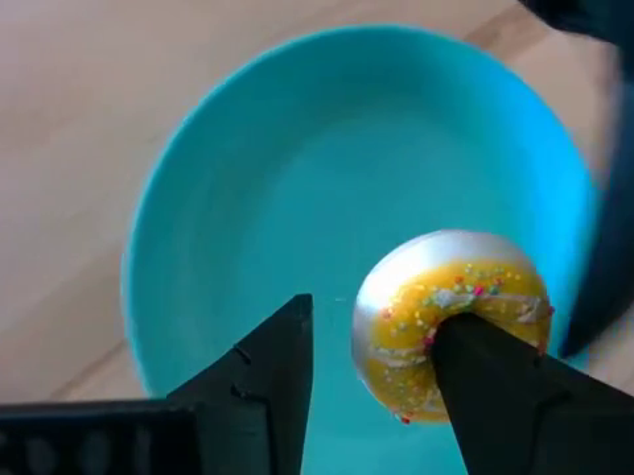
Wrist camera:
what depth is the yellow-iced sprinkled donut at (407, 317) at 8.8 centimetres from the camera.
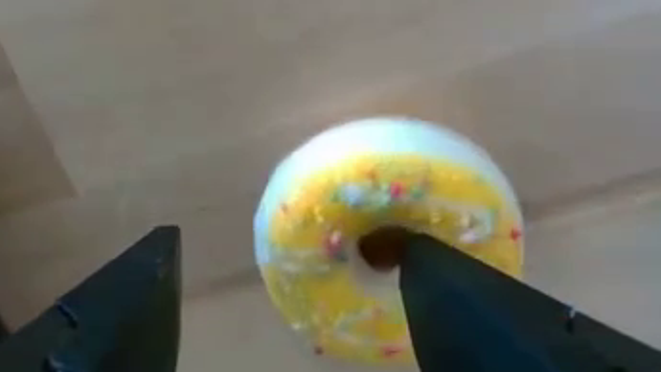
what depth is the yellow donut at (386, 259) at 11.2 centimetres from the camera.
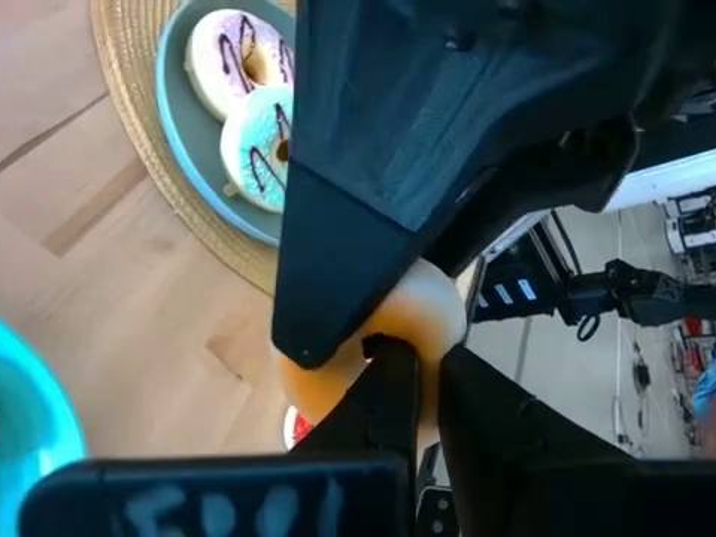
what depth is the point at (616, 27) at 5.9 centimetres from the camera.
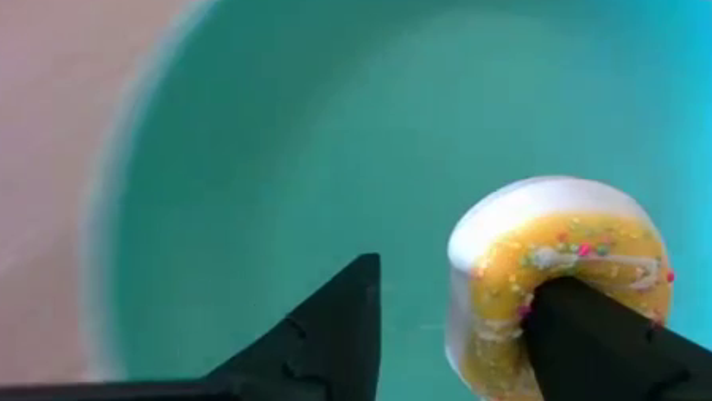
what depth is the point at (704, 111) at 15.0 centimetres from the camera.
